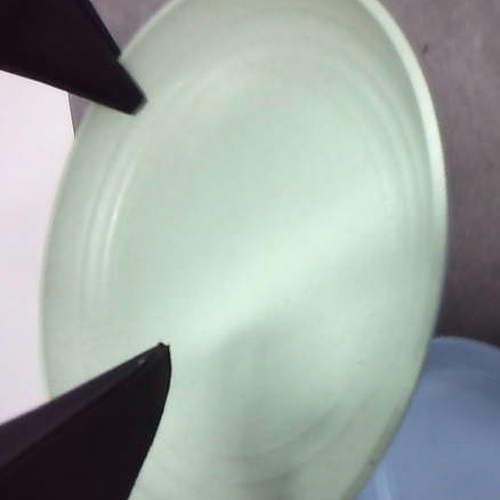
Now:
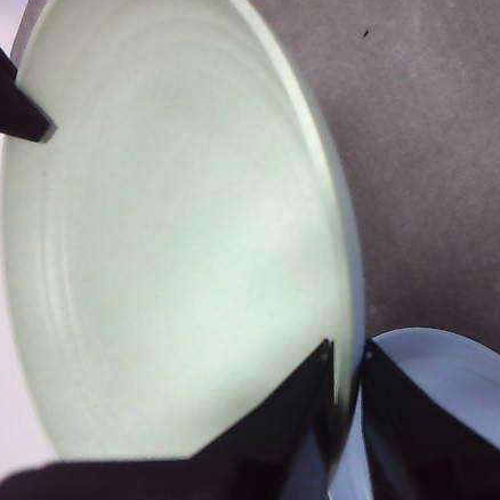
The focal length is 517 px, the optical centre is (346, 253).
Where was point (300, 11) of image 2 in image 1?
hidden
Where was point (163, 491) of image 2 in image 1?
on the gripper
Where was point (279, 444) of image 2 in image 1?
on the gripper
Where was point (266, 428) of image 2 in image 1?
on the gripper
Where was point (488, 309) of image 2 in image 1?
out of view
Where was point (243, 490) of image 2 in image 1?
on the gripper
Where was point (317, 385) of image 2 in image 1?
on the gripper
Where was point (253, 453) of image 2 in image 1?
on the gripper
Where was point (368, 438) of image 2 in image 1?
on the gripper
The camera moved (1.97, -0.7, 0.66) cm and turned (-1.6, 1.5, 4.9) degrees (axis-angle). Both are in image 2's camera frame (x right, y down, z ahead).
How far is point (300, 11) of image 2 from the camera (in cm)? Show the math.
In image 1: hidden, so can't triangulate
Estimated depth ≈ 40.4 cm
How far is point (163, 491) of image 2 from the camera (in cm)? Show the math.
In image 1: it moves with the camera, so can't triangulate
Estimated depth ≈ 5.3 cm
